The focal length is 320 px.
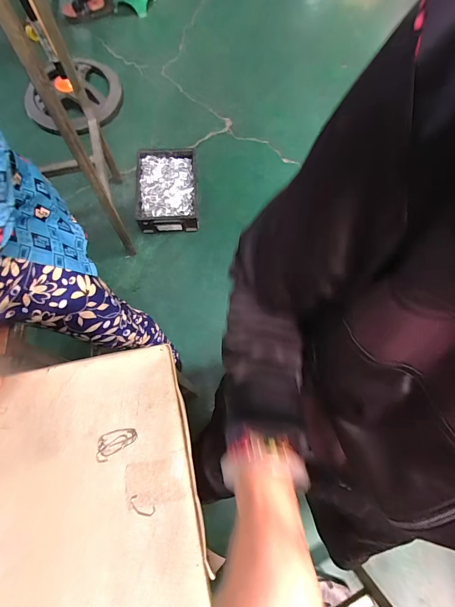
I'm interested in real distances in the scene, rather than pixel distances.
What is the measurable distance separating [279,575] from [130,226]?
4.341 feet

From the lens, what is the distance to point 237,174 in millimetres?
1468

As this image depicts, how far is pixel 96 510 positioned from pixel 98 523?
0.047ft

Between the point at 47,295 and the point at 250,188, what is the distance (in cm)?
112.0

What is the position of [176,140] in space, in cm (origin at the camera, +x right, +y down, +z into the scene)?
(-24.5, -77.7, 153.6)

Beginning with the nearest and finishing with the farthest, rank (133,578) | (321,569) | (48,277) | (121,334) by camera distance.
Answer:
(133,578) < (48,277) < (121,334) < (321,569)

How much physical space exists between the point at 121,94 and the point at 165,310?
1.087m

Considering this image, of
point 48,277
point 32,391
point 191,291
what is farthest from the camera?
point 191,291

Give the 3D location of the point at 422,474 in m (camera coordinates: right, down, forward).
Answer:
(0.129, 0.113, 0.212)

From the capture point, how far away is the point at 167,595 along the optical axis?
345 millimetres

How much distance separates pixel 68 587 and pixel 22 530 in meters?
0.080

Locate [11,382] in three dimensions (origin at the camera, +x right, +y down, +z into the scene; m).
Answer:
(-0.277, 0.101, 0.411)

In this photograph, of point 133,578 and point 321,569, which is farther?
point 321,569

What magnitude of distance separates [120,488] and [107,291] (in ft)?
1.467

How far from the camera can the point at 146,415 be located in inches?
15.83

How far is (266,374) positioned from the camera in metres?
0.264

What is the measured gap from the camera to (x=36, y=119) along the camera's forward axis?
4.859 feet

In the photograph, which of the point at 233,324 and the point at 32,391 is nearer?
the point at 233,324

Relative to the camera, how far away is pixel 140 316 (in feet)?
2.772

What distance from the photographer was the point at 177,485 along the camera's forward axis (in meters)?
0.377

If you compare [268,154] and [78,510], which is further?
[268,154]

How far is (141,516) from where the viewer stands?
0.369 m

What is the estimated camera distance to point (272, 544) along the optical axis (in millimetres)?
200
